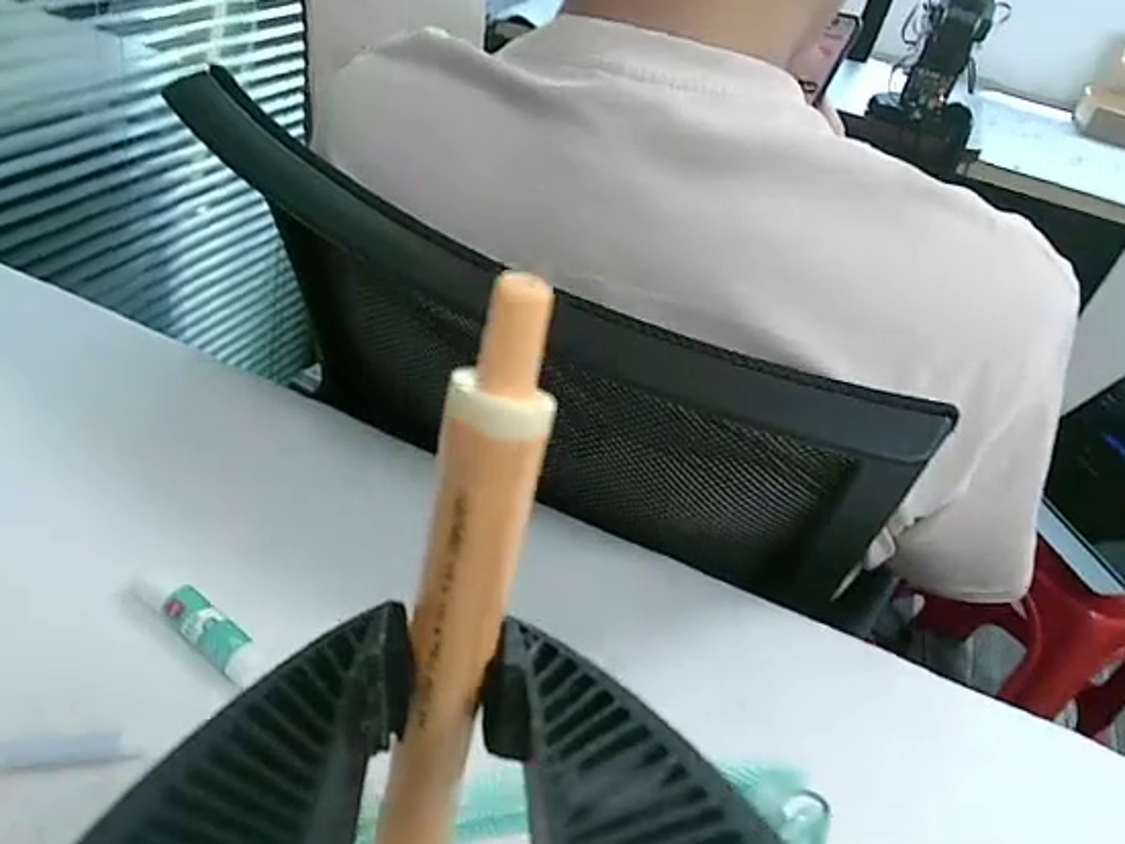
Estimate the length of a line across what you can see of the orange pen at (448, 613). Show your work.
Physical size ≈ 1.2 cm
Edge pixels: (414, 607), (500, 624)
Apparent size = √((500 - 414)² + (624 - 607)²) = 88 px
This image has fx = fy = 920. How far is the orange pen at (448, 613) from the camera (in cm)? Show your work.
Depth = focal length · physical size / apparent size = 920 · 1.2 / 88 = 12.5 cm
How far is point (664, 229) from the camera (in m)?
0.438
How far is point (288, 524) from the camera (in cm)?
50.8
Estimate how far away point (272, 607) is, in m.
0.463
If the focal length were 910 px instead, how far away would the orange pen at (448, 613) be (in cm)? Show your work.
Depth = focal length · physical size / apparent size = 910 · 1.2 / 88 = 12.4 cm
